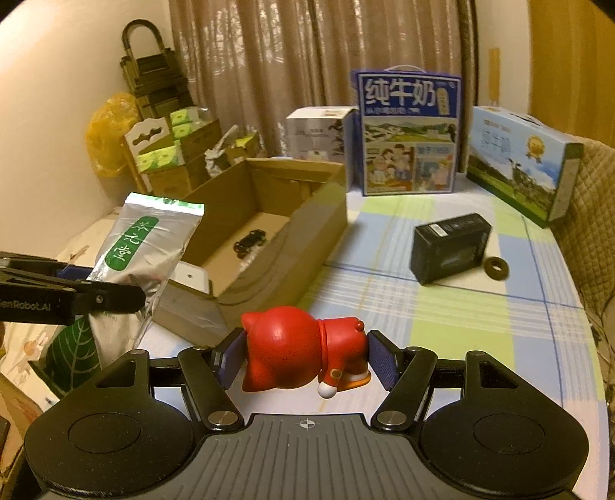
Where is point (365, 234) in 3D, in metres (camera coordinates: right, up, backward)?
(0.108, 0.056, -0.523)

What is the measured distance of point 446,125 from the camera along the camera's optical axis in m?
0.504

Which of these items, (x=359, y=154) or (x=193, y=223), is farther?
(x=359, y=154)

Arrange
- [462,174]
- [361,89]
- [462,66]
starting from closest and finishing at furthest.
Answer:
[361,89] → [462,174] → [462,66]

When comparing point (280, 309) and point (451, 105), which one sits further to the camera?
point (451, 105)

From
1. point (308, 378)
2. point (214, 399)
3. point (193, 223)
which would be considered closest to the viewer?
point (214, 399)

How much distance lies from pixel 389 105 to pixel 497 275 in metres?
0.376

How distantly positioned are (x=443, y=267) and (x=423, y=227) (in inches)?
2.66

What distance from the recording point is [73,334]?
141mm

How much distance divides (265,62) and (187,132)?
640 millimetres

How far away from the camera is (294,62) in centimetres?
137.7

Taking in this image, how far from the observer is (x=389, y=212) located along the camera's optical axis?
571mm

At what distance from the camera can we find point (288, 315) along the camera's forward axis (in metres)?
0.128

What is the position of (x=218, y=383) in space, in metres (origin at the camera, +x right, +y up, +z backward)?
(-0.024, -0.033, -0.072)

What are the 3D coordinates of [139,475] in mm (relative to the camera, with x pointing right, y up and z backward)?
(-30, -38, -34)

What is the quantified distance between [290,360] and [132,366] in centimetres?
6.6

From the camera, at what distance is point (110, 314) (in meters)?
0.162

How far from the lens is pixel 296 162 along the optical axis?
0.498m

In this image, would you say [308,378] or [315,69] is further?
[315,69]

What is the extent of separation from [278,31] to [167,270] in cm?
171.2

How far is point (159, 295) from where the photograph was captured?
195 millimetres

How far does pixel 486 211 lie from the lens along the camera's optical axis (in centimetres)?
54.1

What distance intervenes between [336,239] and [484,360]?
43.4cm
